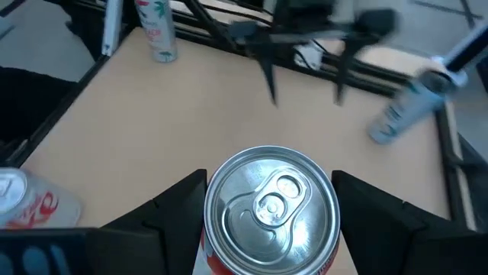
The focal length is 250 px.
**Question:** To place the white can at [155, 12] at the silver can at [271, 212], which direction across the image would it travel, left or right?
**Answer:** right

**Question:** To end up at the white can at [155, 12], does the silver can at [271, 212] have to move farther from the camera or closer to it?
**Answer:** farther

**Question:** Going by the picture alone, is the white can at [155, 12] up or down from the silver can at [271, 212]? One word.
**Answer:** up

